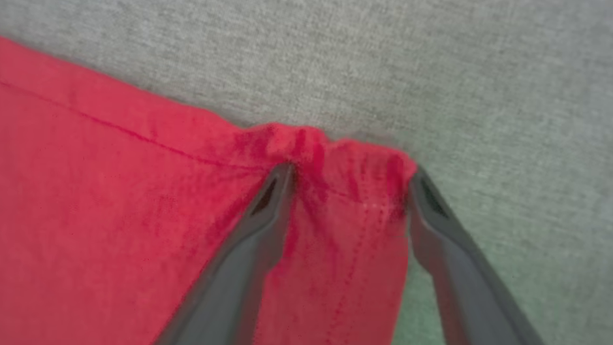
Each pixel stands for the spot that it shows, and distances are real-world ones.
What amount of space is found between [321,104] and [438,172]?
0.04 metres

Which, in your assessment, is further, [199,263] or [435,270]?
[199,263]

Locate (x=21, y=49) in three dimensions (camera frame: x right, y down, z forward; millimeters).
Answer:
(-82, -36, 96)

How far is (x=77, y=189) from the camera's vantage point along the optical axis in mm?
102

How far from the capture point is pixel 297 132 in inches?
3.76

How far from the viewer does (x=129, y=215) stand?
10.2 centimetres

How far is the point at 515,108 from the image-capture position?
0.09 meters

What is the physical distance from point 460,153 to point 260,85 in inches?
2.50

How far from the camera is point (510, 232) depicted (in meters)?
0.10

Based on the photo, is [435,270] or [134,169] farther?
[134,169]

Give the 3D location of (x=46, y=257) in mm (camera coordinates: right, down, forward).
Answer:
(-79, 26, 105)

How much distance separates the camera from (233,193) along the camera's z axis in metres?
0.10

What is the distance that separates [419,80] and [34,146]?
11.6 cm

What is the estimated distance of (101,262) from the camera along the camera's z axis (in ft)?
0.34

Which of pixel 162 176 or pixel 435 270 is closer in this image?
pixel 435 270

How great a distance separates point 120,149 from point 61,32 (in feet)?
0.13

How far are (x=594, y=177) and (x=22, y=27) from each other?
7.18 inches

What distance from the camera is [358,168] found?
0.09 metres

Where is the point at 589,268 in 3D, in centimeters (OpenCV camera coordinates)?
(9.4, 3.2, 9.5)

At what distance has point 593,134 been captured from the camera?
9.0 cm

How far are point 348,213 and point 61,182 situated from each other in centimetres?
8.6
